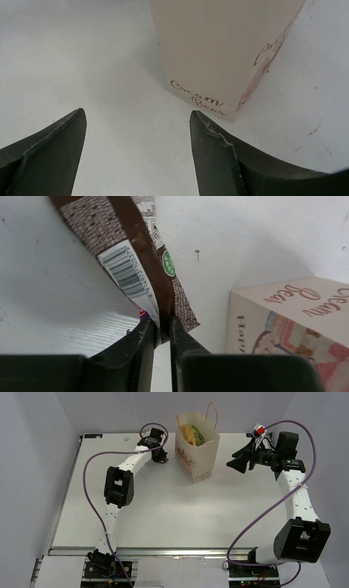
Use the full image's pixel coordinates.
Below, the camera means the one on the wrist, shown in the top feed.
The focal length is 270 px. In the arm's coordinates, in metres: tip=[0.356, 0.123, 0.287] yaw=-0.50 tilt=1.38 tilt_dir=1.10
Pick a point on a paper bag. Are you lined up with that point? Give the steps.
Paper bag: pixel (217, 35)
Spot straight below the gripper: (172, 185)
Gap right in the picture ~ 0.060 m
Gap up in the picture ~ 0.103 m
Picture right, in the arm's axes = (cos(yaw), sin(yaw)) = (cos(-0.50), sin(-0.50)) = (0.878, -0.479)
Picture up, in the arm's axes = (-sin(yaw), cos(yaw)) = (0.479, 0.878)
Move = gap right * picture right + gap up * picture up = 0.060 * (0.878, -0.479) + 0.103 * (0.479, 0.878) = (0.102, 0.062) m
Target = tip + move = (0.356, 0.123) + (0.102, 0.062) = (0.458, 0.185) m
Distance to move = sqrt(0.102**2 + 0.062**2) = 0.119 m
Lined up (within 0.02 m)? 0.119 >= 0.02, so no
